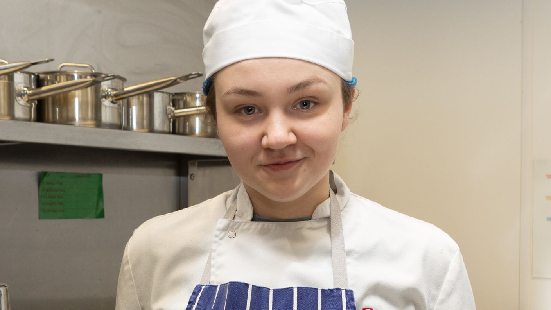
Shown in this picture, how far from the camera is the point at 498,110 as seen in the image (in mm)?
2205

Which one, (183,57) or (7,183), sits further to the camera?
(183,57)

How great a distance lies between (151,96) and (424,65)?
3.50ft

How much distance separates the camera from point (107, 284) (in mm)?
1946

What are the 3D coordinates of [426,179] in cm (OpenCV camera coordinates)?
(55, 9, 235)

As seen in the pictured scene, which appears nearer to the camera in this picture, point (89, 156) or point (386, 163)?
point (89, 156)

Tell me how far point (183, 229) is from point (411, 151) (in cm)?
134

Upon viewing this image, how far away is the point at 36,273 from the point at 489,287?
1440 mm

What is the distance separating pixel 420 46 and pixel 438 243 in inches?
53.9

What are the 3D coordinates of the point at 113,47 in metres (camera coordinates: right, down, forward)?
(-0.49, -0.32, 1.96)

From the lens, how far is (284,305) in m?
1.08

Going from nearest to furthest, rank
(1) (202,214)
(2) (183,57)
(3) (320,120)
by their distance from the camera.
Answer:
(3) (320,120) < (1) (202,214) < (2) (183,57)

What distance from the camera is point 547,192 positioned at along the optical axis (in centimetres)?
210

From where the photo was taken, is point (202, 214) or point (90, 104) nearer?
point (202, 214)

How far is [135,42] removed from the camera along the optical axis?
2027mm

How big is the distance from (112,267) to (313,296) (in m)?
1.04

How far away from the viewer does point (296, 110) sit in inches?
39.8

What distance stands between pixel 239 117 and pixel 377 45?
1562 mm

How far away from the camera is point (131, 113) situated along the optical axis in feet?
5.68

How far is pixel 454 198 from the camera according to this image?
7.49 feet

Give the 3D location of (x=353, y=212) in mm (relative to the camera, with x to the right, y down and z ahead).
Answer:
(142, 105, 1184)

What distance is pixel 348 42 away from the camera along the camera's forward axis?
110 centimetres

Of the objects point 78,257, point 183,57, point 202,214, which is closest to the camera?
point 202,214
